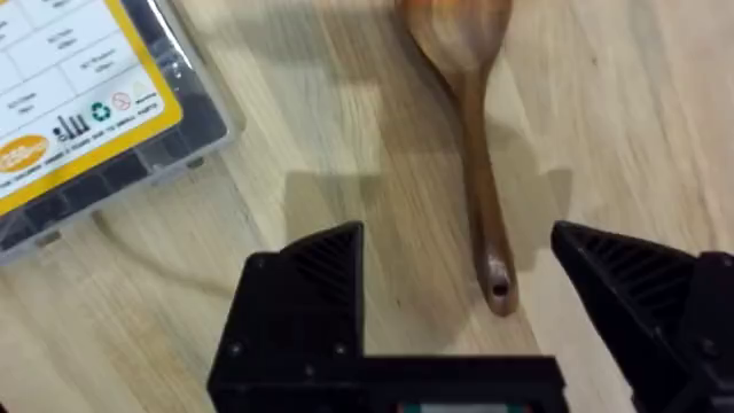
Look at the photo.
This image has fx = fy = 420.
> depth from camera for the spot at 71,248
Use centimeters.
Its depth is about 26.4 centimeters.
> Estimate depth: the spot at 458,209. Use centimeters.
Around 27.2 centimeters.
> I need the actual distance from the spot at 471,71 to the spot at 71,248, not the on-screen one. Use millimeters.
About 269 millimeters, straight-line.
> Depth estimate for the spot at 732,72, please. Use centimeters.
It's roughly 26.3 centimeters from the lens.
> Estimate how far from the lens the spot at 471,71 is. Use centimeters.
Estimated at 24.0 centimeters.
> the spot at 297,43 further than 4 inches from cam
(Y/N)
Y
